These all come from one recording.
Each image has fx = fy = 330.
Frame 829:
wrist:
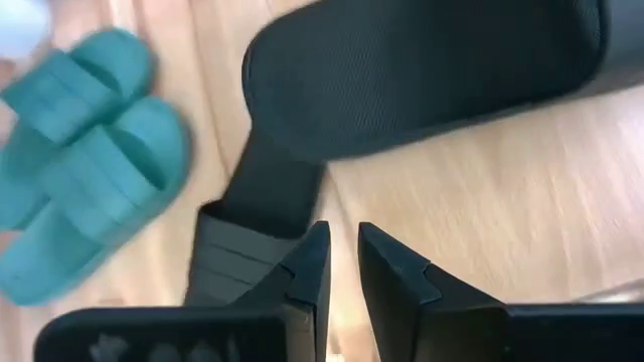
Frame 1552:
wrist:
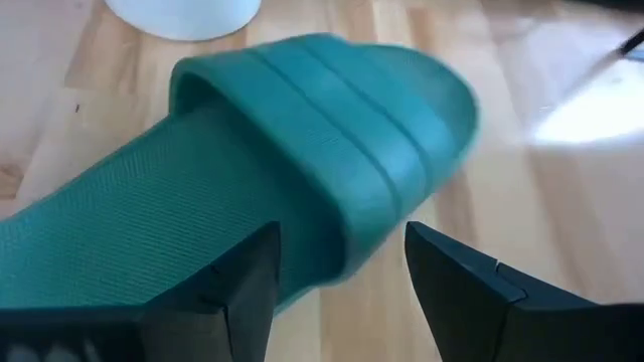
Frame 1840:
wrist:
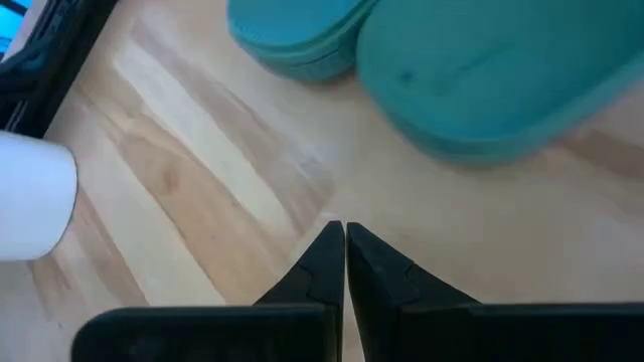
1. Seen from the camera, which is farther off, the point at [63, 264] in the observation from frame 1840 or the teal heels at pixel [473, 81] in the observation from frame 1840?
point at [63, 264] in the observation from frame 1840
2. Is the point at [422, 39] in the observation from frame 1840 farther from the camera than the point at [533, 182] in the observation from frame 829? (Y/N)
N.
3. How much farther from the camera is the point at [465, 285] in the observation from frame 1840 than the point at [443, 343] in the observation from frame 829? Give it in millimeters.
69
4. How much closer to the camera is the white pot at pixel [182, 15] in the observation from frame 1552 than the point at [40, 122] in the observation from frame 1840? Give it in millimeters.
108
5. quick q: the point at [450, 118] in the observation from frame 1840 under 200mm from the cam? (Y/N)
Y.
